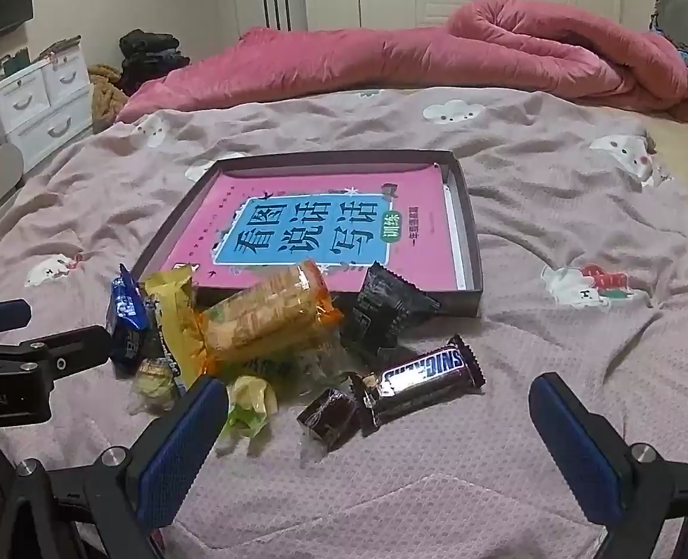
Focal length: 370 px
- dist point [667, 159] to the black packet at [385, 314]: 65 centimeters
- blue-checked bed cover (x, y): no blue-checked bed cover visible
- orange cracker pack in frame: yes
- the shallow dark box at [471, 243] camera distance: 28 centimeters
- depth of point [538, 468]: 17 centimeters
